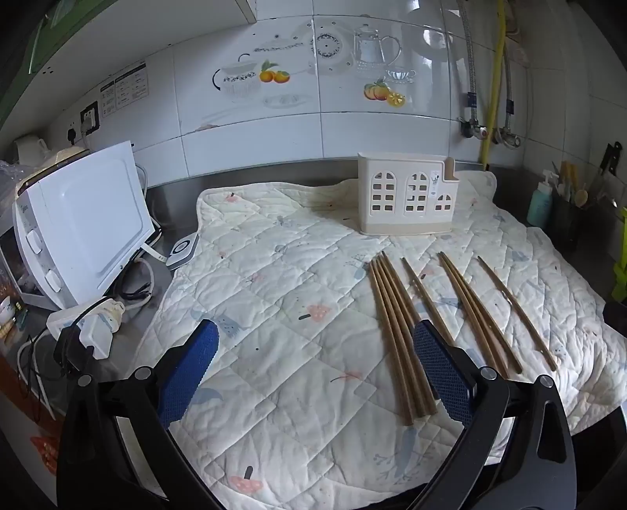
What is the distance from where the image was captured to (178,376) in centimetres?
6.8

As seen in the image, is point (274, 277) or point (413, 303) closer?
point (413, 303)

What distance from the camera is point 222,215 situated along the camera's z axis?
0.528m

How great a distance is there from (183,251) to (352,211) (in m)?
0.360

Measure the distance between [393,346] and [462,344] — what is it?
0.084 metres

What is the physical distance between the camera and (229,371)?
216 mm

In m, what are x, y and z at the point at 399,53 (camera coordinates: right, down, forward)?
(0.191, -0.460, 0.387)

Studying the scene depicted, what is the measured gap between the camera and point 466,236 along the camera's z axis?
40.9cm

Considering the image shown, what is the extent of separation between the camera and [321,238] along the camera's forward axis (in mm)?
435

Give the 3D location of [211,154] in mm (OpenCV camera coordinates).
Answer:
(-246, -232, 496)

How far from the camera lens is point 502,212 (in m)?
0.507

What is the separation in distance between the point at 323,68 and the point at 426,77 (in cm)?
24.8

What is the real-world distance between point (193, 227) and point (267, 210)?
20.1cm

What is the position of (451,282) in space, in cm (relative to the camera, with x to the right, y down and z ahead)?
(19.4, 4.2, 30.6)

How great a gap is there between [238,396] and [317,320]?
125 millimetres

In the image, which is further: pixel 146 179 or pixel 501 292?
pixel 146 179

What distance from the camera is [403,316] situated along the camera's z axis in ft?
0.874

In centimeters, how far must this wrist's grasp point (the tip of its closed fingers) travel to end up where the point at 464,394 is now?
8.8

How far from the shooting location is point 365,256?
37.9 centimetres

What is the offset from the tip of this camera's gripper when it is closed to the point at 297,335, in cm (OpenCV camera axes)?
(-2.0, 5.6, 12.5)

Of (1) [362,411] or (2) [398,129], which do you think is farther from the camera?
(2) [398,129]

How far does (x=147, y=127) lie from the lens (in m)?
0.430

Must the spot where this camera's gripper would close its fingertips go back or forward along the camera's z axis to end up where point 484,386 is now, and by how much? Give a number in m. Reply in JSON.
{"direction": "back", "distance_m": 0.075}

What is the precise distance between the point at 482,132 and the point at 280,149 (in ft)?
1.615

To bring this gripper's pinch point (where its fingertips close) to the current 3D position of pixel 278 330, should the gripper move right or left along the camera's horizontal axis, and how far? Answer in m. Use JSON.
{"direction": "left", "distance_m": 0.043}

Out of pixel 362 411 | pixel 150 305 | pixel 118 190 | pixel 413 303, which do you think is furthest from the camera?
pixel 118 190

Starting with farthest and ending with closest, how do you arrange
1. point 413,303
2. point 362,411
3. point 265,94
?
point 265,94 > point 413,303 > point 362,411
